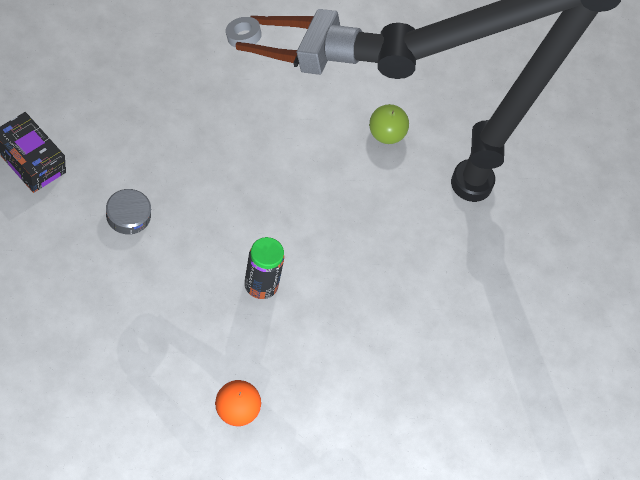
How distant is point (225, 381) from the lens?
2.442 metres

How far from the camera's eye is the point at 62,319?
96.93 inches

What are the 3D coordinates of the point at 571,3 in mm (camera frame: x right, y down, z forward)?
(404, -380, 2172)

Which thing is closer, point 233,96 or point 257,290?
point 257,290

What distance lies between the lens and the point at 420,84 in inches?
111.24

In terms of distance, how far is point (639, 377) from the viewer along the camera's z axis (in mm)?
2550

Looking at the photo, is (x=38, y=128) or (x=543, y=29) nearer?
(x=38, y=128)

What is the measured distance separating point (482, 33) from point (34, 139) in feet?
2.930

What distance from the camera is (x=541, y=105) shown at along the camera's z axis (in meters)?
2.838

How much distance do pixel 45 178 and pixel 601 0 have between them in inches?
42.92

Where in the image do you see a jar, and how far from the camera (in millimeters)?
[264,268], 2427 millimeters

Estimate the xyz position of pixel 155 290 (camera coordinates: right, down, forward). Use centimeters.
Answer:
(-30.6, 9.4, 251.4)

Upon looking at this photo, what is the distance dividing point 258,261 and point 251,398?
0.246 meters

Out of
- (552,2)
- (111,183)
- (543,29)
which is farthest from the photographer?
(543,29)

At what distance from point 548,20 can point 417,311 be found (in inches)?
31.32

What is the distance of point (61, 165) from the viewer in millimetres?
2580

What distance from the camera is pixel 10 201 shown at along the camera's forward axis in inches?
101.12

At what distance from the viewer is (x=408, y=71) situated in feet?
7.454
